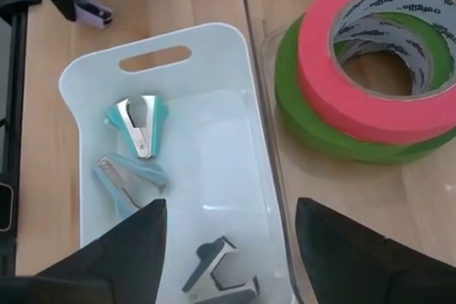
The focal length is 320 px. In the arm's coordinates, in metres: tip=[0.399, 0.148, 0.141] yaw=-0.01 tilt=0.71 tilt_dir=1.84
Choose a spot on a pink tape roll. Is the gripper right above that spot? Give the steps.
Pink tape roll: at (402, 48)
Spot straight below the gripper: (262, 239)
Offset right in the image ≈ 0.111 m
Offset up in the image ≈ 0.130 m
Image right, in the arm's axes = (cos(yaw), sin(yaw)) = (cos(-0.01), sin(-0.01)) = (1.000, -0.010)
Image up, in the arm's axes = (-sin(yaw), cos(yaw)) = (0.010, 1.000)
Move = offset right × image right + offset up × image up = 0.111 × (1.000, -0.010) + 0.130 × (0.010, 1.000) = (0.112, 0.129) m
Target = tip + move = (0.399, 0.148) + (0.112, 0.129) = (0.511, 0.277) m
Length of the move = √(0.112² + 0.129²) = 0.171 m
Lined up (within 0.02 m)? 0.171 ≥ 0.02, so no
